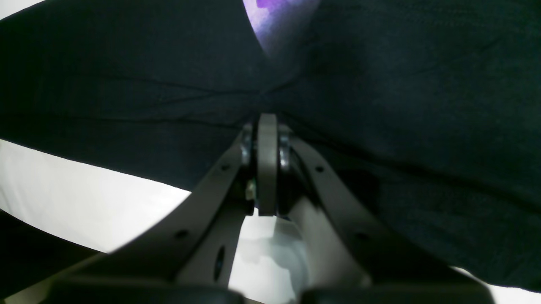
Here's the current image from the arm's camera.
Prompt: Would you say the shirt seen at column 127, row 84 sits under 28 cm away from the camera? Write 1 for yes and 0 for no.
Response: 1

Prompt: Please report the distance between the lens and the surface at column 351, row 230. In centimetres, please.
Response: 5.9 cm

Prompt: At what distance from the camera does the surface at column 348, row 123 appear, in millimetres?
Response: 158 mm

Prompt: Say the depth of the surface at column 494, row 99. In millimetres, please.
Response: 141 mm

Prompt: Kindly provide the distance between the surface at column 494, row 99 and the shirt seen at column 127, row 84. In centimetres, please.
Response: 28.1 cm

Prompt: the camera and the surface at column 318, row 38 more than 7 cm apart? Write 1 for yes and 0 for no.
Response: 1

